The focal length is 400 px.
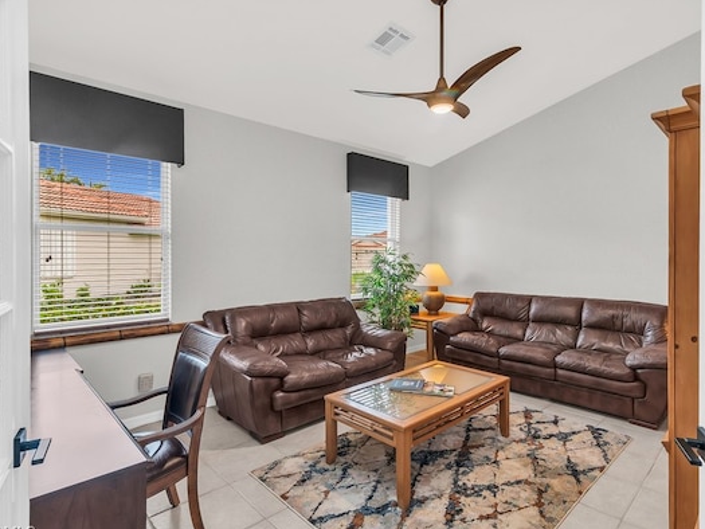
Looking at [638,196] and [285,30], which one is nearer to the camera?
[285,30]

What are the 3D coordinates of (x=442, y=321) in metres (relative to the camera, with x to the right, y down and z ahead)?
(1.05, 0.66, 4.59)

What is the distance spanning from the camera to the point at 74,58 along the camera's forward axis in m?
2.79

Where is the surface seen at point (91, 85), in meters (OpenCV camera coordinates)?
(-1.90, -1.31, 3.02)

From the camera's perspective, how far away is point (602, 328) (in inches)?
154

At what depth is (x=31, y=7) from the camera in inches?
93.4

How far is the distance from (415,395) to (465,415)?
34cm

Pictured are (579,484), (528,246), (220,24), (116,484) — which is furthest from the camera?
(528,246)

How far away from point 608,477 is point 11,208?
3034 millimetres

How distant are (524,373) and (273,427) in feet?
7.72

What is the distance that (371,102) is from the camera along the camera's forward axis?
3.92 metres

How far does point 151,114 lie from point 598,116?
4383mm

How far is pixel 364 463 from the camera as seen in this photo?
2.58 metres

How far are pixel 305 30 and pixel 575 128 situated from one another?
3228 millimetres

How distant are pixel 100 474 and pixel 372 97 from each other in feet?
11.6

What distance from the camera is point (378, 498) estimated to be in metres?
2.21

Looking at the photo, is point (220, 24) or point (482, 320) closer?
point (220, 24)

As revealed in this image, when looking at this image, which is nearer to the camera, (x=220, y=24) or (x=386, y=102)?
(x=220, y=24)

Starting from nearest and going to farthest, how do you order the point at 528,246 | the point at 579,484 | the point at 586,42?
the point at 579,484
the point at 586,42
the point at 528,246

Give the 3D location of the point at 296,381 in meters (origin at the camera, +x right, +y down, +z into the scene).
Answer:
(-0.41, 0.87, 2.97)

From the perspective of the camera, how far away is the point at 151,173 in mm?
3404

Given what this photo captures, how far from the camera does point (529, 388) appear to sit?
3713 millimetres

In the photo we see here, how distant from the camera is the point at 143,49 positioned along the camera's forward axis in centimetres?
281
